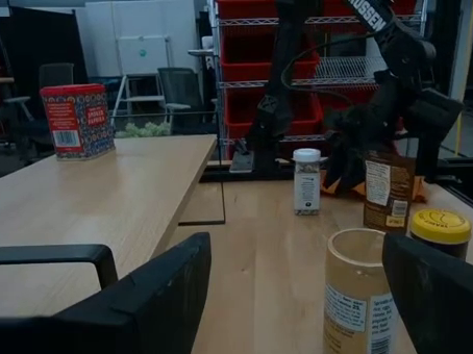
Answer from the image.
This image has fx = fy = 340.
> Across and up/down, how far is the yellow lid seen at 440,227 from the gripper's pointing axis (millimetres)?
Go 139 millimetres right and 74 millimetres down.
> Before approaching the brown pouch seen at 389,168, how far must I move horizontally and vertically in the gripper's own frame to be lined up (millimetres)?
Shift 146 millimetres right and 67 millimetres down.
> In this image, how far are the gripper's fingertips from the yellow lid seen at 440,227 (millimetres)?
The yellow lid seen at 440,227 is 229 millimetres away.
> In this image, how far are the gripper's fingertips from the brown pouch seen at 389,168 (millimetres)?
The brown pouch seen at 389,168 is 364 millimetres away.
